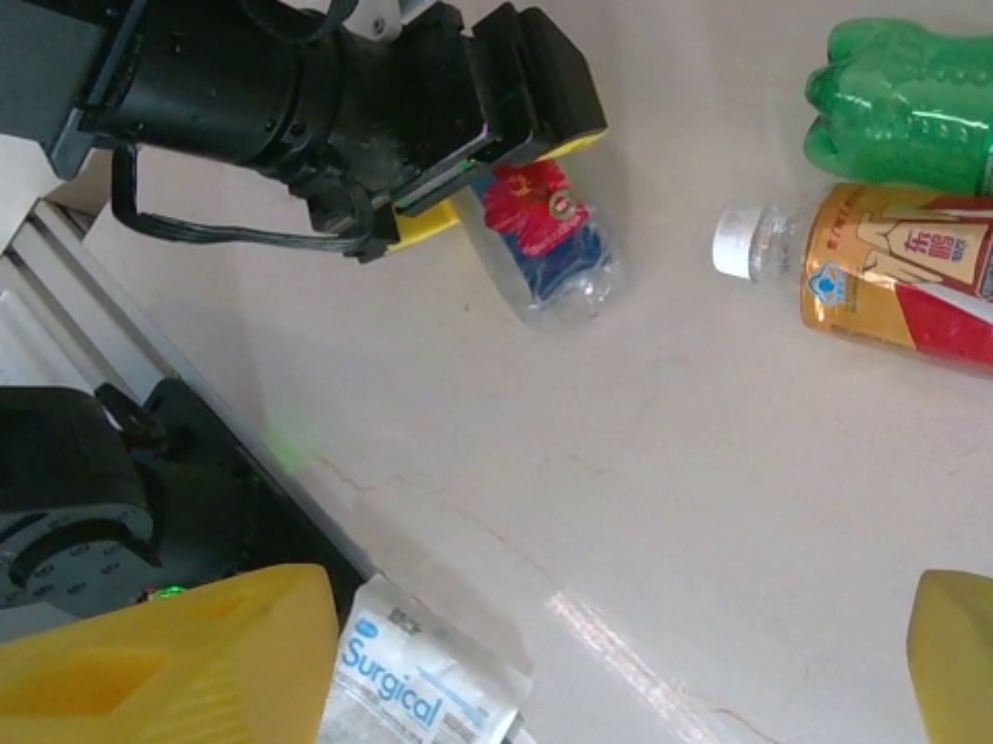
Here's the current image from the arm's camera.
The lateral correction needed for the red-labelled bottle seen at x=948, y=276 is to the right.
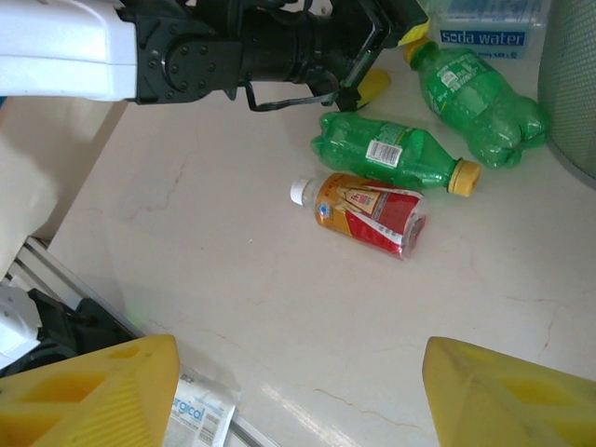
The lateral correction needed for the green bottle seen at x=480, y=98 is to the right.
